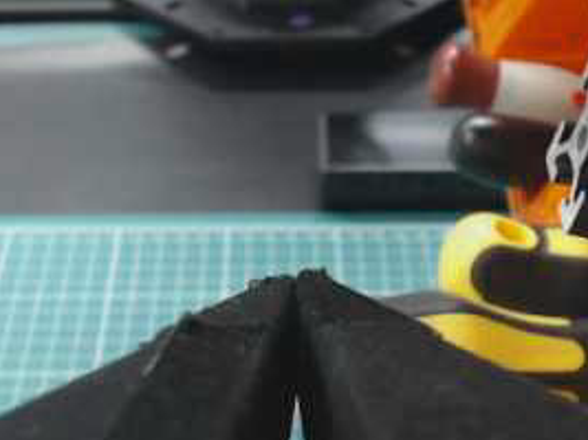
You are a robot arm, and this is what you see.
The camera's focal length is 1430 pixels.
Input: Determine the distance from pixel (126,229) to pixel (113,91). (in inches)
Output: Roughly 4.5 in.
Input: Determine the distance from pixel (518,271) to pixel (525,216). (in inches)
Output: Roughly 2.6 in.
Input: Determine the distance from pixel (128,205) to pixel (137,225). (in inches)
Output: Roughly 0.6 in.
